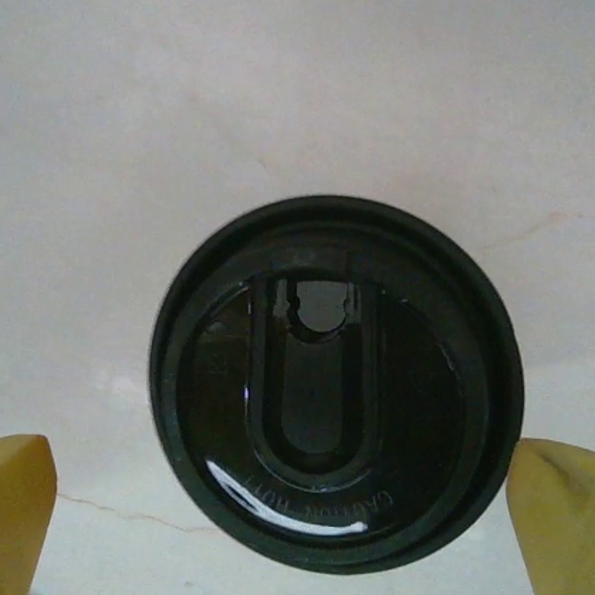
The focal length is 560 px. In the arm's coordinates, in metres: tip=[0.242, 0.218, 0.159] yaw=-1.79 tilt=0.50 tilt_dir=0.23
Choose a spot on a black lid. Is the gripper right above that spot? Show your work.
Black lid: pixel (333, 379)
Where the gripper would land: (309, 421)
Error right in the image ≈ 0.005 m
Error up in the image ≈ 0.009 m
Image right, in the arm's axes = (cos(yaw), sin(yaw)) = (cos(-1.79), sin(-1.79)) = (-0.217, -0.976)
Image up, in the arm's axes = (-sin(yaw), cos(yaw)) = (0.976, -0.217)
Move = error right × image right + error up × image up = 0.005 × (-0.217, -0.976) + 0.009 × (0.976, -0.217) = (0.008, -0.007) m
Target = tip + move = (0.242, 0.218) + (0.008, -0.007) = (0.250, 0.211) m
Distance to move = √(0.008² + (-0.007)²) = 0.011 m
Lined up (within 0.02 m)? 0.011 < 0.02, so yes
